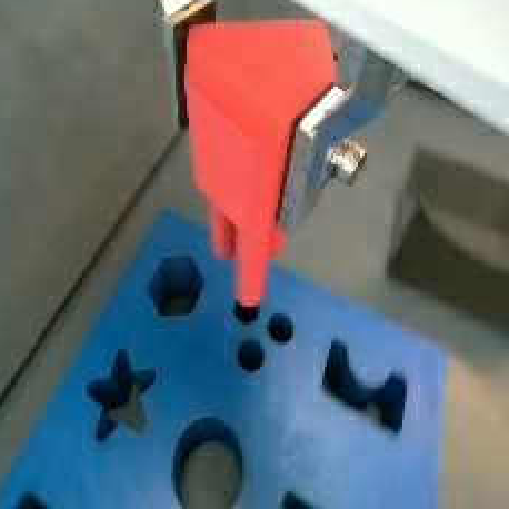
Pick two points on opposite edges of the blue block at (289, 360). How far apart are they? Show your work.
Physical size ≈ 25.0 cm
Edge pixels: (76, 360), (445, 360)
Size in pixels = 445 - 76 = 369 px
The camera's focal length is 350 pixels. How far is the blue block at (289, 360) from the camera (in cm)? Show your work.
Depth = focal length * physical size / size in pixels = 350 * 25.0 / 369 = 23.7 cm
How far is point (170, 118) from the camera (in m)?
0.40
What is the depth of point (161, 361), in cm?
23.7
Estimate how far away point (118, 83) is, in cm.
36.0
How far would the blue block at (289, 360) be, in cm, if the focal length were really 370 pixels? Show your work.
Depth = focal length * physical size / size in pixels = 370 * 25.0 / 369 = 25.1 cm
